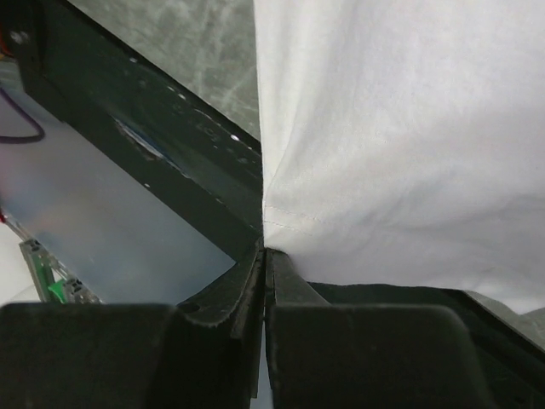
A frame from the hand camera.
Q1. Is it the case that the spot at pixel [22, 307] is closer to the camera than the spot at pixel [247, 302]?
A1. Yes

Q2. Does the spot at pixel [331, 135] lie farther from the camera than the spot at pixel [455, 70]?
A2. Yes

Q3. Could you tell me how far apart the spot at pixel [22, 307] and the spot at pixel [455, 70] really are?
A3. 184 mm

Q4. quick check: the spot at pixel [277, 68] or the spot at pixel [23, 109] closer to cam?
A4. The spot at pixel [277, 68]

